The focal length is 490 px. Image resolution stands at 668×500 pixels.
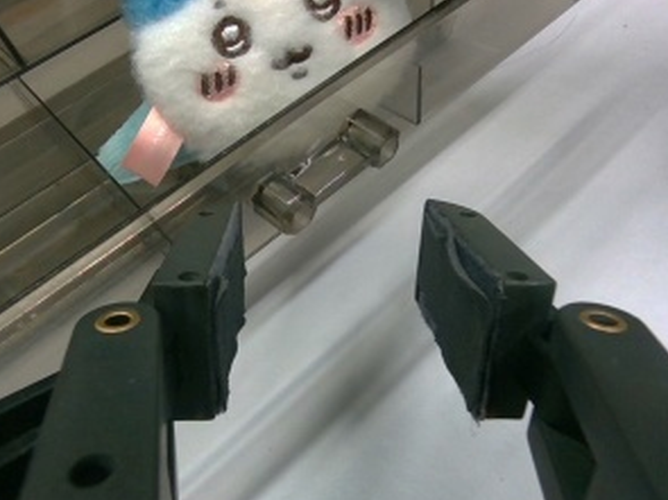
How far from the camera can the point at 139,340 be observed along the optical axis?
59 millimetres

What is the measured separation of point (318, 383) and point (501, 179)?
90mm

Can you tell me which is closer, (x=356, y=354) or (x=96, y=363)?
(x=96, y=363)

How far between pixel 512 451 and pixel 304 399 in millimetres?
51

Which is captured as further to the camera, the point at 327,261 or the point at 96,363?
the point at 327,261

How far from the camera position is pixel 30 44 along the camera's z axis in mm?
111

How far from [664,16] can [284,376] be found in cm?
20.7

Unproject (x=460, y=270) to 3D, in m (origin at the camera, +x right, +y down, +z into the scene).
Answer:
(0.021, 0.004, 0.086)

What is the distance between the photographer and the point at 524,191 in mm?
160

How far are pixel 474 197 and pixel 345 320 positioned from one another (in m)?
0.06

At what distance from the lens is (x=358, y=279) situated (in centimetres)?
14.8

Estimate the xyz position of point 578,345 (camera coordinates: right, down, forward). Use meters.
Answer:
(0.032, 0.012, 0.066)

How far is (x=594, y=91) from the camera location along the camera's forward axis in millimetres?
184

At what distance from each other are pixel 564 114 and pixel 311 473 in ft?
0.48

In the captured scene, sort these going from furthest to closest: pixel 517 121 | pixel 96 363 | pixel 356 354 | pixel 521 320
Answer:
pixel 517 121 → pixel 356 354 → pixel 521 320 → pixel 96 363

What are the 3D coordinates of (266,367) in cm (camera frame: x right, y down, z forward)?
(-1.9, 3.3, 13.5)

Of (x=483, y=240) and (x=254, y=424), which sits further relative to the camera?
(x=254, y=424)

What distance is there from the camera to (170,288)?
0.07 meters

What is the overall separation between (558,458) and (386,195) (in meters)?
0.11

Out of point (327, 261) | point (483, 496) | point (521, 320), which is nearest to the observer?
point (521, 320)

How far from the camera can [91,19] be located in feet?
0.38

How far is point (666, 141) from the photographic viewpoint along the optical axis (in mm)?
164

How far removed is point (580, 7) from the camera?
220mm
